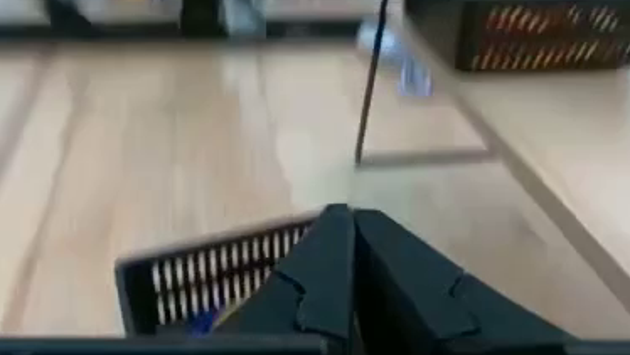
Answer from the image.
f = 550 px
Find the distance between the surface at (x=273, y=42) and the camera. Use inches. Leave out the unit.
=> 27.4
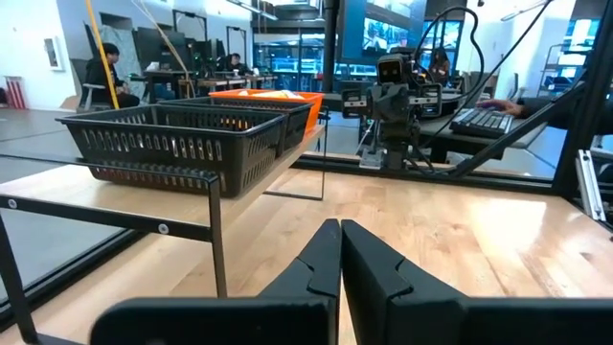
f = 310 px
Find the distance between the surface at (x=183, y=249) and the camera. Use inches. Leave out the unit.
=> 17.1
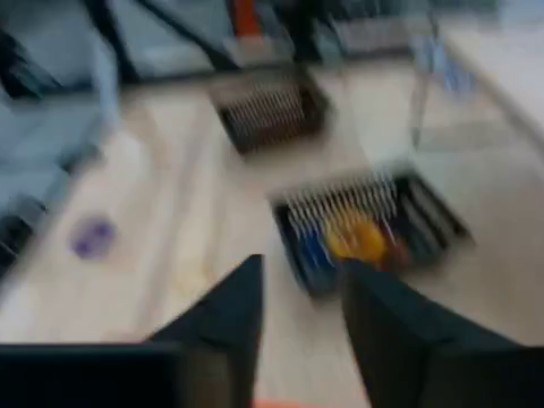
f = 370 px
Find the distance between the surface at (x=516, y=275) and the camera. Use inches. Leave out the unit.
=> 13.3
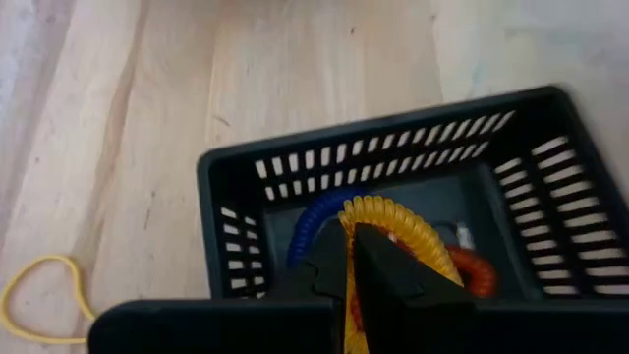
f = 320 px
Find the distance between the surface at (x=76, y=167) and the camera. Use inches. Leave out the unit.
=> 6.7
